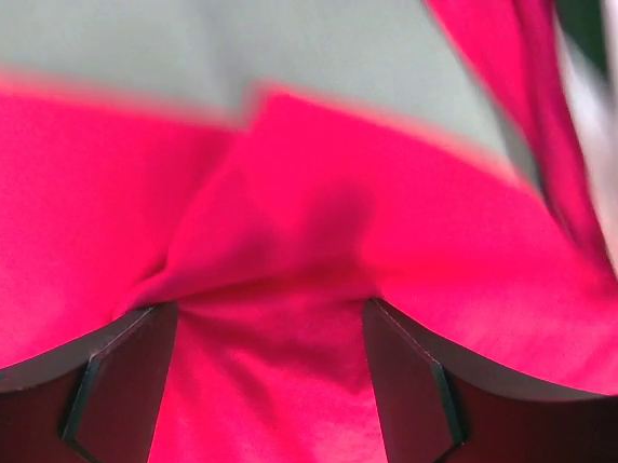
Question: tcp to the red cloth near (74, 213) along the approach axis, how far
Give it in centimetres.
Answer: 1.8 cm

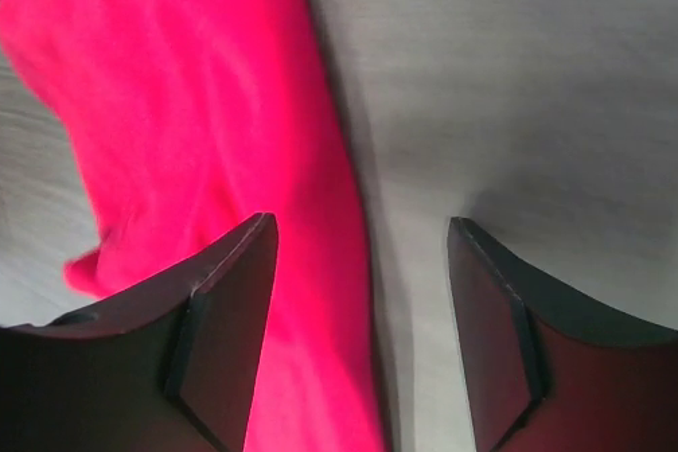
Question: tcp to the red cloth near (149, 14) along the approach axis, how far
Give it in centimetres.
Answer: 7.3 cm

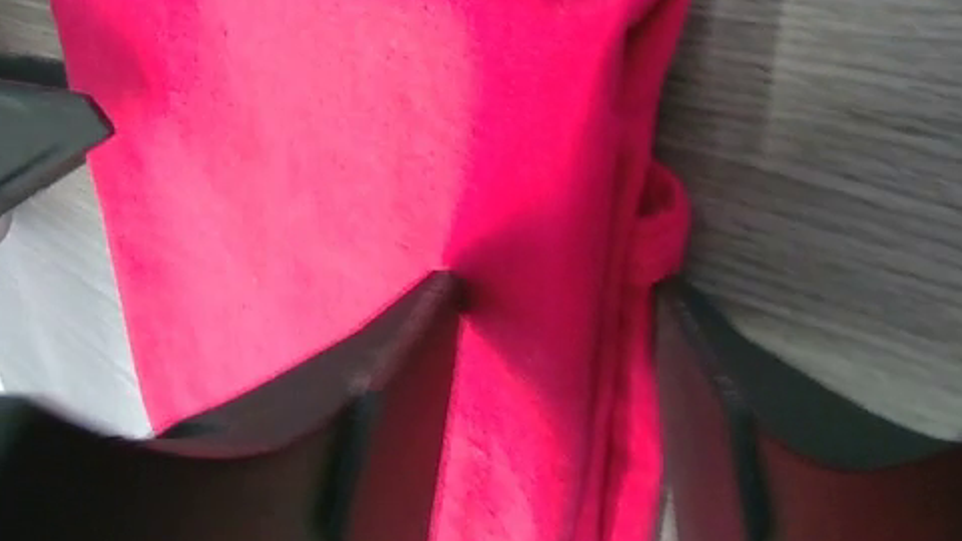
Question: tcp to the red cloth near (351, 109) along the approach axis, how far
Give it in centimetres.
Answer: 3.7 cm

